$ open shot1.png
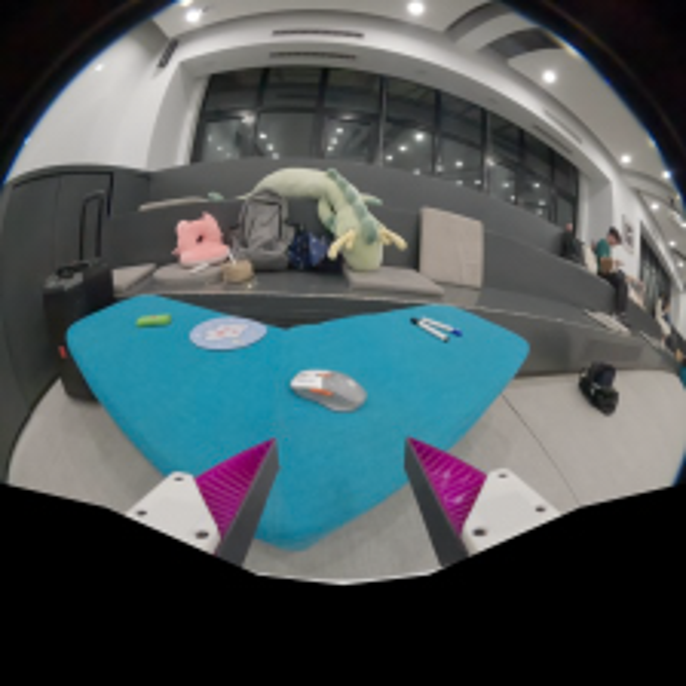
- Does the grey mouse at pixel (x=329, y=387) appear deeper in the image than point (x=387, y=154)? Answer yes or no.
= No.
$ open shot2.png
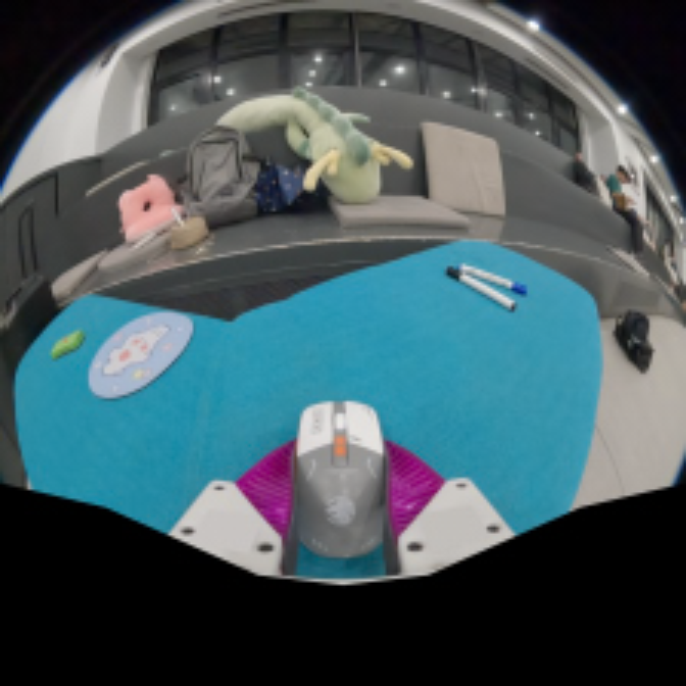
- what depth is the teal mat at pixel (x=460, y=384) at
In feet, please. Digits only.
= 0.8
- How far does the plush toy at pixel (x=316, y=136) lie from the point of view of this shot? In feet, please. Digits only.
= 2.5
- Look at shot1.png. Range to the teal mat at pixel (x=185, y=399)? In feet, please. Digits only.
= 1.3
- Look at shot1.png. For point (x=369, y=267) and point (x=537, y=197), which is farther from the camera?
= point (x=537, y=197)
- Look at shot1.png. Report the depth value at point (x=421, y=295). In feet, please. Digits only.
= 3.9
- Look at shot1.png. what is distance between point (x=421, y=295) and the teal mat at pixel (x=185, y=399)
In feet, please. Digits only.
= 3.5
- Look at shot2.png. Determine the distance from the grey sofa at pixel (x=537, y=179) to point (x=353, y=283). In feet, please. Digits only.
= 5.4
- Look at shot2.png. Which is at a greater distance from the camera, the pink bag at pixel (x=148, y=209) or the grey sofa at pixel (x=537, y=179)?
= grey sofa
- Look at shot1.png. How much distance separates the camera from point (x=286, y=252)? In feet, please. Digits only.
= 4.3
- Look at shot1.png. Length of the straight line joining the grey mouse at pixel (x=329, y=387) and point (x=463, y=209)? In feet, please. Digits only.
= 7.6
